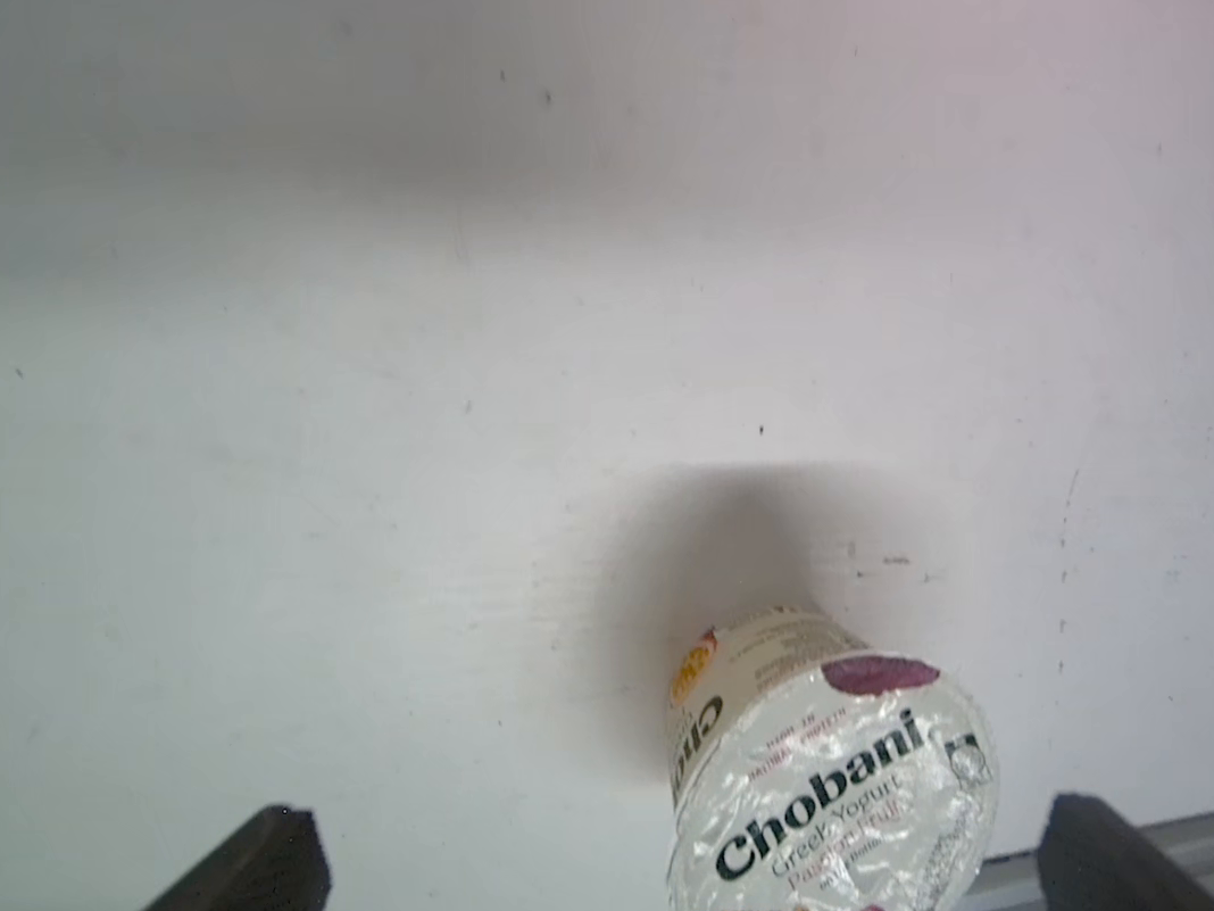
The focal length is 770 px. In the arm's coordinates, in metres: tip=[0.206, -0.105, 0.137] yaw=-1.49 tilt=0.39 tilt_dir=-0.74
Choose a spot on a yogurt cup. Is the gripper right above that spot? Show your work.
Yogurt cup: pixel (832, 842)
Spot straight below the gripper: (555, 501)
Error right in the picture: about 0.064 m
Error up in the picture: about -0.078 m
Picture right, in the arm's axes = (cos(yaw), sin(yaw)) = (cos(-1.49), sin(-1.49)) = (0.081, -0.997)
Picture up, in the arm's axes = (-sin(yaw), cos(yaw)) = (0.997, 0.081)
Move = error right * picture right + error up * picture up = 0.064 * (0.081, -0.997) + (-0.078) * (0.997, 0.081) = (-0.073, -0.070) m
New position = tip + move = (0.206, -0.105) + (-0.073, -0.070) = (0.133, -0.175) m
Length of the move = sqrt((-0.073)^2 + (-0.070)^2) = 0.101 m
Lined up (within 0.02 m)? 0.101 >= 0.02, so no
